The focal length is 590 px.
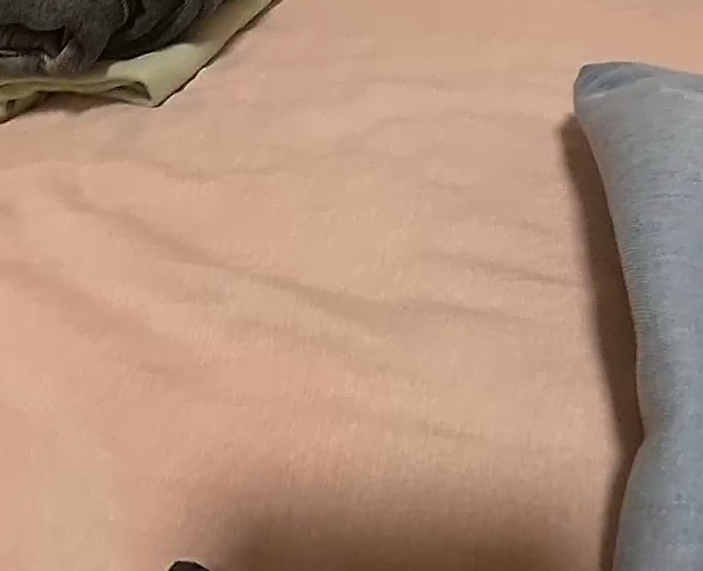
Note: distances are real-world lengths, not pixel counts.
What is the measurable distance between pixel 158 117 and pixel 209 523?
17.6 cm

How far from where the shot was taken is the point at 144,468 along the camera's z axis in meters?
0.128

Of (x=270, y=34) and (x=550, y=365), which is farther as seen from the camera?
(x=270, y=34)

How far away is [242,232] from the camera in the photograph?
176mm

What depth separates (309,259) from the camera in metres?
0.164

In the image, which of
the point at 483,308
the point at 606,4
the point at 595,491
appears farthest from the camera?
the point at 606,4

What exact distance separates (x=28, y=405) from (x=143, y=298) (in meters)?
0.045

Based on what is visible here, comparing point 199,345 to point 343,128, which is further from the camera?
point 343,128

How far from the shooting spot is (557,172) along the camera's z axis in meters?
0.179

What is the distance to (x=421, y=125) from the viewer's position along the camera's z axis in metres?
0.203

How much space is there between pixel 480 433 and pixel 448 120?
12.2cm

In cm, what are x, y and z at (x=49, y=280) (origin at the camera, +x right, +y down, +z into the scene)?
(-9.9, -0.6, 17.6)

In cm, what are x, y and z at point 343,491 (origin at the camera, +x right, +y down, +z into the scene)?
(-0.2, 4.3, 11.8)

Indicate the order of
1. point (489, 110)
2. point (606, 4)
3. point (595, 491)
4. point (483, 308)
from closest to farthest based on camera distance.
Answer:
point (595, 491)
point (483, 308)
point (489, 110)
point (606, 4)

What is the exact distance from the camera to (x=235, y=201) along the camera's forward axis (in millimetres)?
186

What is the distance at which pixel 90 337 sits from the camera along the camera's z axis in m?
0.157

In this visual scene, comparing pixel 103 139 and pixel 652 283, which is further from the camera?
pixel 103 139

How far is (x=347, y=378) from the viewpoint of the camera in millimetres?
136

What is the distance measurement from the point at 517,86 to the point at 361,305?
12.1cm

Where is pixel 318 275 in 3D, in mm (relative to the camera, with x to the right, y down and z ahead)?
(-9, -3, 160)

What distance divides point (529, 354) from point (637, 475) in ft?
0.137

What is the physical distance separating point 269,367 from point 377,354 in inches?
1.03

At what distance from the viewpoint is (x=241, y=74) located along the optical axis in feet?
0.809
